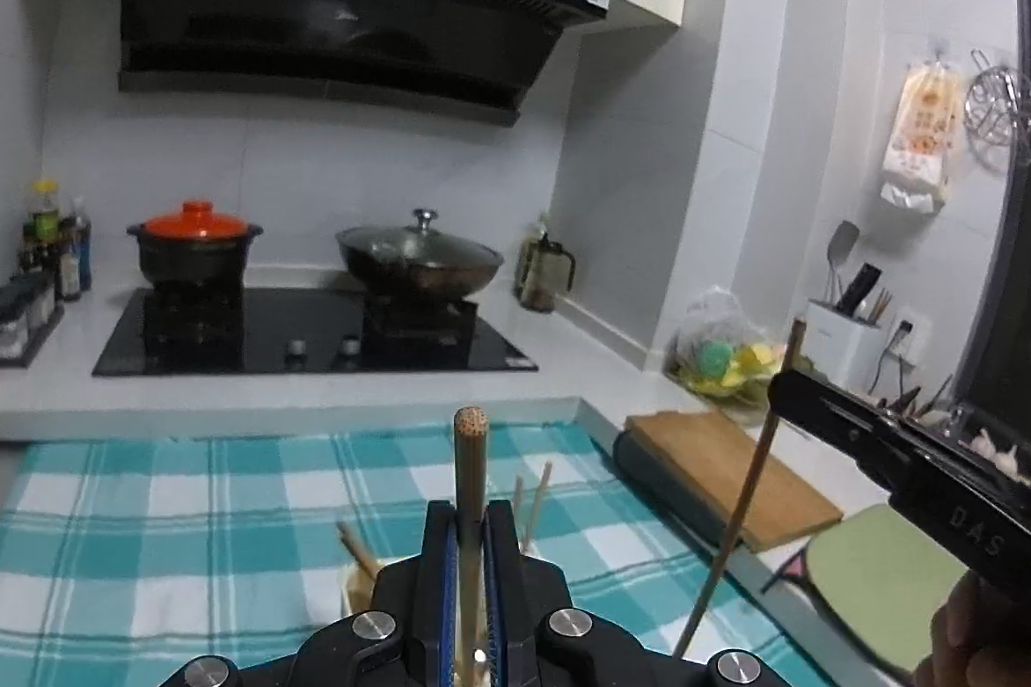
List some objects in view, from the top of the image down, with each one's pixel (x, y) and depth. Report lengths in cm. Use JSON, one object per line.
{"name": "black pot with orange lid", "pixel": [196, 245], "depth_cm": 77.1}
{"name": "spice jar", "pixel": [42, 283], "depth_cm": 72.9}
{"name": "spice jar", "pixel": [28, 286], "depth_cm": 68.3}
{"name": "black gas stove", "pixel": [254, 330], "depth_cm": 89.9}
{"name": "white utensil holder", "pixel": [846, 350], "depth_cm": 80.9}
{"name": "wooden cutting board", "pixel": [709, 452], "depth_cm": 73.2}

